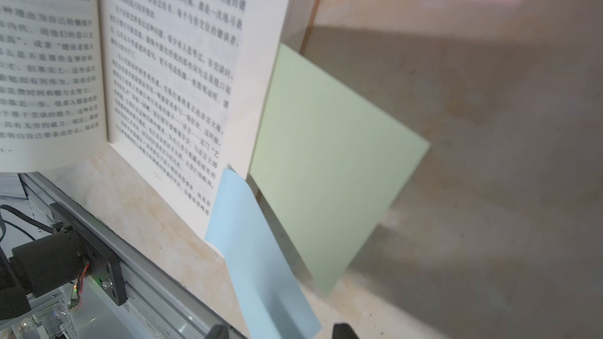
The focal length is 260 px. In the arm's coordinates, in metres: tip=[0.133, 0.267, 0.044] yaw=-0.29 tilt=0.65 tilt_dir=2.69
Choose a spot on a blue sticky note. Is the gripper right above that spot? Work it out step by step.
Blue sticky note: at (254, 256)
Going straight down, the gripper lands at: (323, 272)
Error right in the picture ≈ -0.026 m
Error up in the picture ≈ 0.007 m
Picture right, in the arm's axes = (cos(yaw), sin(yaw)) = (cos(-0.29), sin(-0.29)) = (0.958, -0.286)
Picture up, in the arm's axes = (-sin(yaw), cos(yaw)) = (0.286, 0.958)
Move = error right × picture right + error up × picture up = -0.026 × (0.958, -0.286) + 0.007 × (0.286, 0.958) = (-0.023, 0.014) m
New position = tip + move = (0.133, 0.267) + (-0.023, 0.014) = (0.110, 0.281) m
Distance to move = √((-0.023)² + 0.014²) = 0.027 m
Lined up (within 0.02 m)? 0.027 ≥ 0.02, so no
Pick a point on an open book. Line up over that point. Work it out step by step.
Open book: at (170, 59)
Going straight down, the gripper lands at: (323, 272)
Error right in the picture ≈ -0.083 m
Error up in the picture ≈ 0.086 m
Picture right, in the arm's axes = (cos(yaw), sin(yaw)) = (cos(-0.29), sin(-0.29)) = (0.958, -0.286)
Picture up, in the arm's axes = (-sin(yaw), cos(yaw)) = (0.286, 0.958)
Move = error right × picture right + error up × picture up = -0.083 × (0.958, -0.286) + 0.086 × (0.286, 0.958) = (-0.055, 0.106) m
New position = tip + move = (0.133, 0.267) + (-0.055, 0.106) = (0.078, 0.373) m
Distance to move = √((-0.055)² + 0.106²) = 0.119 m
Lined up before moving (within 0.02 m)? 0.119 ≥ 0.02, so no
